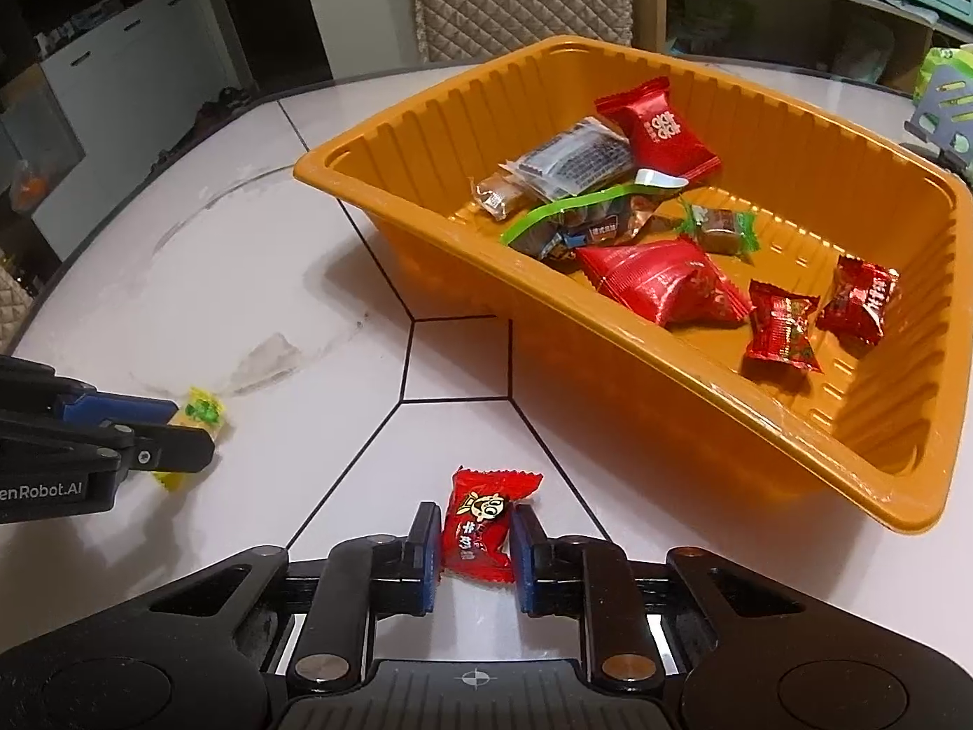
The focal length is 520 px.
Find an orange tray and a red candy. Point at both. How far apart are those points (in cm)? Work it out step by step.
Orange tray: pixel (874, 426), depth: about 14.1 cm
Red candy: pixel (477, 521), depth: about 14.3 cm
Difference in the image plane: about 13.9 cm
Depth difference = 14.3 - 14.1 = 0.2 cm
Straight-line distance = sqrt(difference in the image plane^2 + depth difference^2) = sqrt(13.9^2 + 0.2^2) = 13.9 cm
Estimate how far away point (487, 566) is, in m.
0.145
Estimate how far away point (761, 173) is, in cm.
24.3
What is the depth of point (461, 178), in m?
0.272
